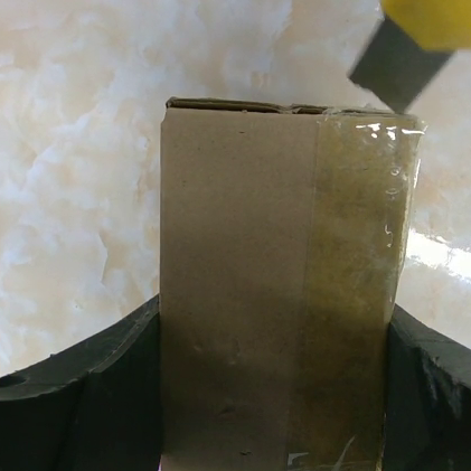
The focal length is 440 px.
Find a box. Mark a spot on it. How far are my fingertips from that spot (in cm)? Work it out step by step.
Where the fingertips would meet: pixel (269, 301), depth ≈ 14.9 cm
Box: pixel (286, 199), depth ≈ 10.6 cm
Ahead = object depth - fingertip depth = 10.6 - 14.9 = -4.3 cm
Right of the fingertips ≈ 0.4 cm
Down from the fingertips ≈ -3.0 cm
Total distance = √(ahead² + right² + down²) = √((-4.3)² + 0.4² + (-3.0)²) = 5.3 cm
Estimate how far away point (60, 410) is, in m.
0.065
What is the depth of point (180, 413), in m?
0.119
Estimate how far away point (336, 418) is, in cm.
11.5
